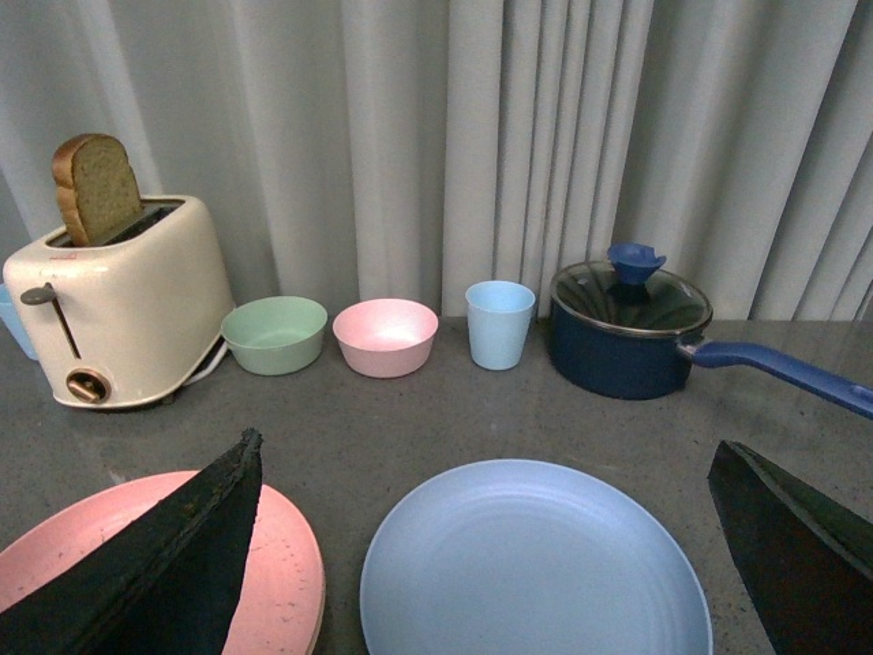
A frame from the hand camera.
Along the direction of approach, how far does the pink plate at 277,620 lie ahead of the tips? -> 5.2 inches
Estimate how much forward motion is left before the fingertips come level with the light blue plate at 508,556. -> 7.4 inches
Operator question: is the pink plate at 277,620 to the gripper's left in this view? (Y/N) -> Y
Relative to the TCP, is the light blue plate at 508,556 off to the right? (Y/N) -> Y
